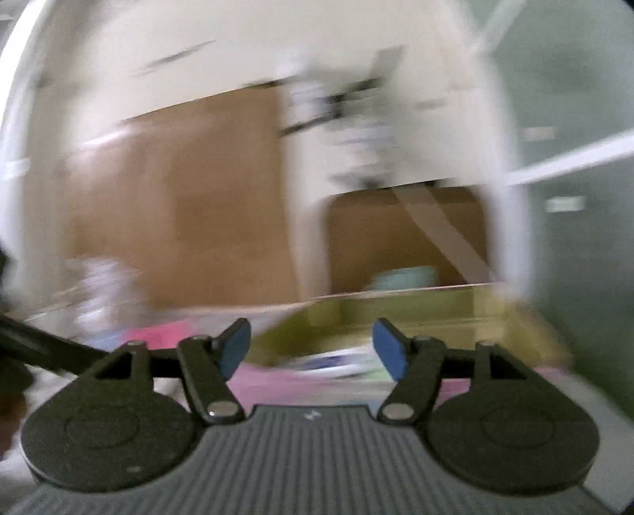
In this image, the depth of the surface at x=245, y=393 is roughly two hundred twenty-nine millimetres.
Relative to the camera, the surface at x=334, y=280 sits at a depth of five hundred fifty-six millimetres.
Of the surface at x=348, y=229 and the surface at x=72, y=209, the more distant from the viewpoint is the surface at x=72, y=209.
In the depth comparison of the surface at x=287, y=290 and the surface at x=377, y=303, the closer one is the surface at x=377, y=303.
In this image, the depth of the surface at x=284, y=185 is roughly five hundred seventy-two millimetres.
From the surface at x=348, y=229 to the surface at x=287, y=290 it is one hundred seventy-three millimetres.
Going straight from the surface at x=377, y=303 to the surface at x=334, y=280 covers one hundred six millimetres.
